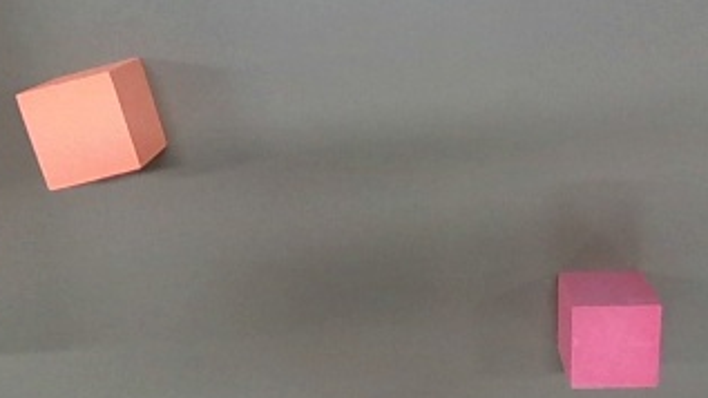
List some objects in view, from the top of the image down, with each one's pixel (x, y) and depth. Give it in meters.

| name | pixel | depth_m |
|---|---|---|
| orange cube | [103, 121] | 0.517 |
| pink cube | [608, 320] | 0.559 |

